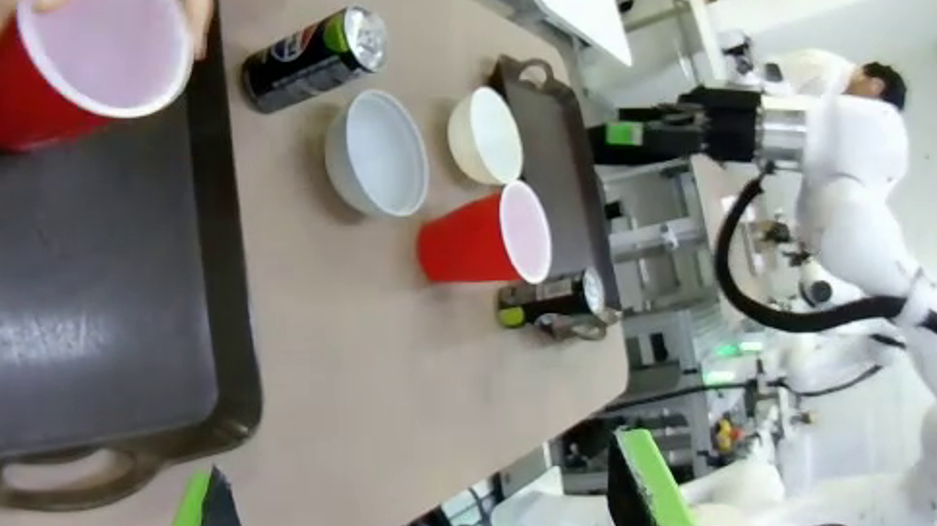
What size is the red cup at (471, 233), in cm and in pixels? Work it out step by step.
True size ≈ 12.7 cm
Edge pixels: (421, 233), (548, 233)
Size in the image = 548 − 421 = 127 px
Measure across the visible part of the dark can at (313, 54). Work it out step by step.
True size ≈ 4.8 cm
Edge pixels: (302, 31), (330, 89)
Size in the image = √((330 − 302)² + (89 − 31)²) = 64 px
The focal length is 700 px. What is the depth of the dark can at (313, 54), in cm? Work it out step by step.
Depth = focal length × true size ÷ size in the image = 700 × 4.8 ÷ 64 = 52.5 cm
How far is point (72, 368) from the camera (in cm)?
37.0
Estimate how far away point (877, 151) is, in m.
0.59
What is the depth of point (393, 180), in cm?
63.3
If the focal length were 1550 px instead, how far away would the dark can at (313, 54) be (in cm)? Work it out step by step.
Depth = focal length × true size ÷ size in the image = 1550 × 4.8 ÷ 64 = 116.2 cm
